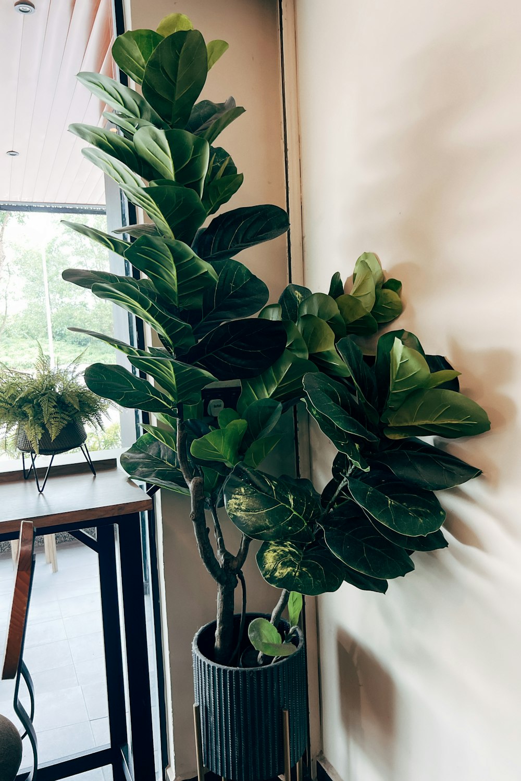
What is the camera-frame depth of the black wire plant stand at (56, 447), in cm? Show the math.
Edge pixels: (22, 467), (88, 451)
Physical size across the line of sight: about 17.8 cm
Size in the image = sqrt((88 - 22)^2 + (467 - 451)^2) = 68 px
Focal length: about 520 px
Depth = focal length * physical size / size in the image = 520 * 17.8 / 68 = 136.1 cm
